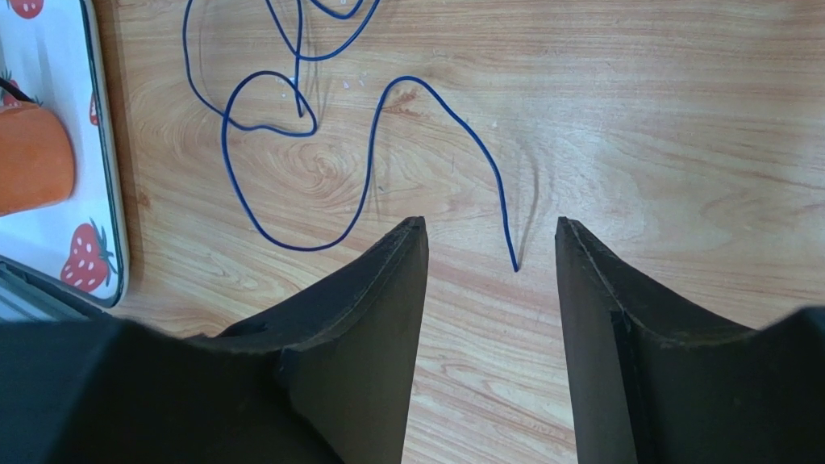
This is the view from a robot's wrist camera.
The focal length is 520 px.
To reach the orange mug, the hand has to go left.
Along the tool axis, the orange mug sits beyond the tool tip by 18.5 cm.
